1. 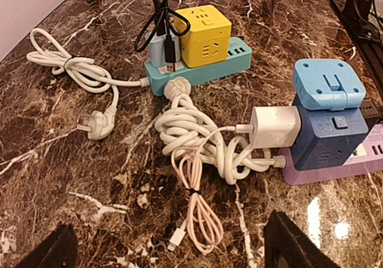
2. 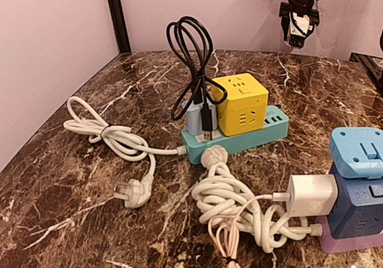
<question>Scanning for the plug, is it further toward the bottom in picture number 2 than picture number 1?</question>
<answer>Yes</answer>
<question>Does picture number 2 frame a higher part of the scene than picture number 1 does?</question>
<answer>Yes</answer>
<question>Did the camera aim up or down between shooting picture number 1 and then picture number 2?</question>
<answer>Up</answer>
